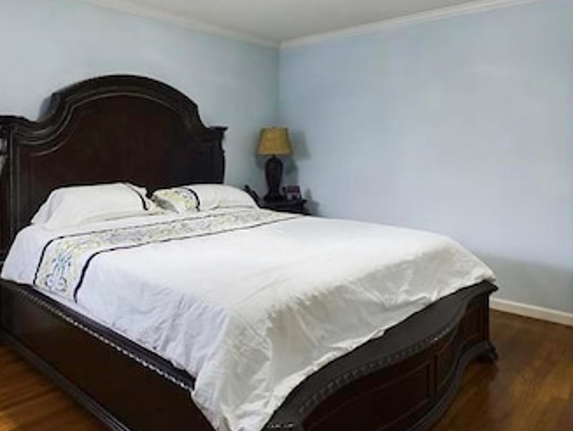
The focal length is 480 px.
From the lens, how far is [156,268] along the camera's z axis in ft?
6.47

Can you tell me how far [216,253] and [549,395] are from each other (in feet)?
5.80

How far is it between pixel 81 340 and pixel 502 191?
3.09 metres

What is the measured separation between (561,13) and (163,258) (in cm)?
316

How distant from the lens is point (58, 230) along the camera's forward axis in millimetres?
2643

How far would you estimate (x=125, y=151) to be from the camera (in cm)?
337

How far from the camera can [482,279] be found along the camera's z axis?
2.86 meters

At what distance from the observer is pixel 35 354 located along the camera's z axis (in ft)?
8.40

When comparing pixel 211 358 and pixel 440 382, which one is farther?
pixel 440 382

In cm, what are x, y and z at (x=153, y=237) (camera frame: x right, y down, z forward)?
(-72, 11, 254)

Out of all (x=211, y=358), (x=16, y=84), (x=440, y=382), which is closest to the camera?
(x=211, y=358)

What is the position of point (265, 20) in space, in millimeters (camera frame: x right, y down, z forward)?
(-192, -1687, 3980)

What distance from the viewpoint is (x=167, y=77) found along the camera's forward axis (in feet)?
12.3

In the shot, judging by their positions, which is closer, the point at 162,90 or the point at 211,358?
the point at 211,358

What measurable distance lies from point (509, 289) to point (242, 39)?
9.86 feet

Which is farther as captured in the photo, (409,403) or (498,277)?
(498,277)

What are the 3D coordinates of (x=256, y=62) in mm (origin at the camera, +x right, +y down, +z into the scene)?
(-310, -1524, 4612)

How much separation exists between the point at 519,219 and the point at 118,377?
302cm

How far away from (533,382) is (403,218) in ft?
5.64

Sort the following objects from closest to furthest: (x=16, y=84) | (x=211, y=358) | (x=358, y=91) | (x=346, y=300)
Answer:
(x=211, y=358) → (x=346, y=300) → (x=16, y=84) → (x=358, y=91)

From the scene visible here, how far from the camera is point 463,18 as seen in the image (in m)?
3.80

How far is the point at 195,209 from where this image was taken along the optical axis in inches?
134

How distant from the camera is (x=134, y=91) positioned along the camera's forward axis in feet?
11.2
